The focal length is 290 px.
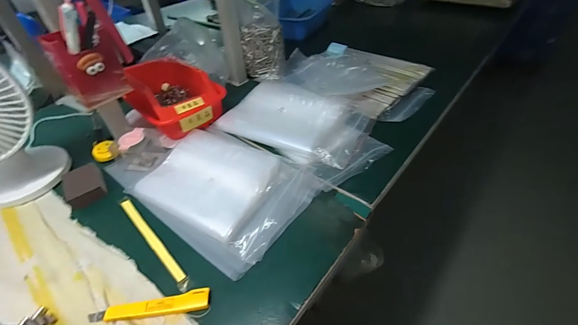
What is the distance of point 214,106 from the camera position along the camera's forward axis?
0.565 m

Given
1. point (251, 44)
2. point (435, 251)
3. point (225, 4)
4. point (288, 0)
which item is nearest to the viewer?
point (225, 4)

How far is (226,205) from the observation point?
410mm

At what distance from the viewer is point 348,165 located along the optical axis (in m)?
0.455

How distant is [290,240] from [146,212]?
0.218 m

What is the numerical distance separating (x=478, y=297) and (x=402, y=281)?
0.802ft

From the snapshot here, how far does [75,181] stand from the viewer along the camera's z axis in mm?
459

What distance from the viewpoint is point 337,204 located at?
1.397 ft

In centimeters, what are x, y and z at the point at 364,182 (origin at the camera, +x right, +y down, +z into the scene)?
(11.8, 3.0, 45.2)

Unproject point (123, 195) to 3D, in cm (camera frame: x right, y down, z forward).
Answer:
(-26.3, 5.2, 45.8)

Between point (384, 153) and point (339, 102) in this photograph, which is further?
point (339, 102)

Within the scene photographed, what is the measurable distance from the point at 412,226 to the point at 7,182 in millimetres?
1014

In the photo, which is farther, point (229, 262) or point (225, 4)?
point (225, 4)

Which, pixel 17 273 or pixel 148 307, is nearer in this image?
pixel 148 307

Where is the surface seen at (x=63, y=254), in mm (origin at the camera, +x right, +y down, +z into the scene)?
(-305, 125, 390)

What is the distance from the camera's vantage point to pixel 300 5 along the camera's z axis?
1120 millimetres

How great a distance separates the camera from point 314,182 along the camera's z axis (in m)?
0.439

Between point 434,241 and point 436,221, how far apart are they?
0.233ft

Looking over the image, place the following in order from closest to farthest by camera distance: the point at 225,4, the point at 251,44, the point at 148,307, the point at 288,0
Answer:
the point at 148,307, the point at 225,4, the point at 251,44, the point at 288,0

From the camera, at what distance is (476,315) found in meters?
0.688

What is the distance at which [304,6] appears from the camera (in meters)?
1.119

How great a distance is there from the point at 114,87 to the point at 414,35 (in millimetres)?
1137

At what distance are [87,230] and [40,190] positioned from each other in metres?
0.147
